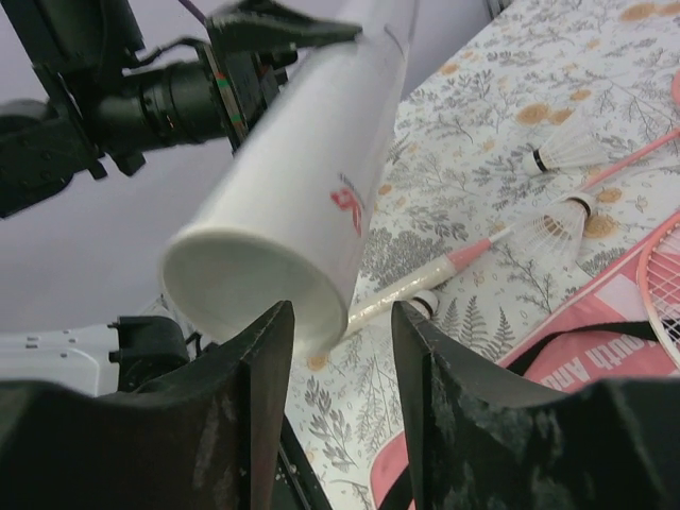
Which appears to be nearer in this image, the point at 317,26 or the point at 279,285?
the point at 279,285

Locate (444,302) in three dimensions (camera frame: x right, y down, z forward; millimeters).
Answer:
(102, 43, 421)

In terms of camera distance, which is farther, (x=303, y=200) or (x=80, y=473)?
(x=303, y=200)

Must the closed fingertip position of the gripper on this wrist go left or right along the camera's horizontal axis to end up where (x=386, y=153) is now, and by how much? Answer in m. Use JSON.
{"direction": "right", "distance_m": 0.022}

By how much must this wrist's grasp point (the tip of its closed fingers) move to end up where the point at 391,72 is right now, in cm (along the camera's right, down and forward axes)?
(2.9, -12.6, 8.7)

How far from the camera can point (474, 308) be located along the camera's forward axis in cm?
39.9

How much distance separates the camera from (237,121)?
0.865 ft

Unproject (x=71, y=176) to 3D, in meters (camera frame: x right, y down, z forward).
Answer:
(-0.190, -0.058, 0.287)

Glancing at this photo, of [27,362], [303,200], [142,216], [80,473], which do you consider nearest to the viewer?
[80,473]

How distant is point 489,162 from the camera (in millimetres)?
509

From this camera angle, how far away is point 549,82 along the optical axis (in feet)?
1.77

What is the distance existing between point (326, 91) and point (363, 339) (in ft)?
0.99

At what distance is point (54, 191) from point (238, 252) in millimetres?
229

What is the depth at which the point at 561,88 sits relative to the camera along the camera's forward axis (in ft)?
1.72

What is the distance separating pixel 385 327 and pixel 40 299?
54.8 cm

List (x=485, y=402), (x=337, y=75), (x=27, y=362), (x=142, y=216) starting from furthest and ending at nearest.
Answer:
(x=142, y=216) > (x=27, y=362) > (x=337, y=75) > (x=485, y=402)

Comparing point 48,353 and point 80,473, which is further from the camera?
point 48,353

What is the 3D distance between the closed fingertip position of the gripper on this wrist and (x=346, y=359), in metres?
0.30

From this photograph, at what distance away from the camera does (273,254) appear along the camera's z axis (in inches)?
5.19

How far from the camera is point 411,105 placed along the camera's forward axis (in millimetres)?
684

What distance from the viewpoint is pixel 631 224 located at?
369mm

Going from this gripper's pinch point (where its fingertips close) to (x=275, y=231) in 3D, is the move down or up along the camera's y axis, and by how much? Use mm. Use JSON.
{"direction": "up", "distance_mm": 28}

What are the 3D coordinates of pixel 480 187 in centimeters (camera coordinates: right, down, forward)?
(16.1, -8.5, 49.1)

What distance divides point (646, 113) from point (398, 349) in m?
0.46

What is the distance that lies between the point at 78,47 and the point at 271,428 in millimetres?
270

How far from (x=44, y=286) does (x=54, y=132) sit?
0.46 meters

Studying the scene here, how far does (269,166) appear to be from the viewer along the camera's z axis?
14.8cm
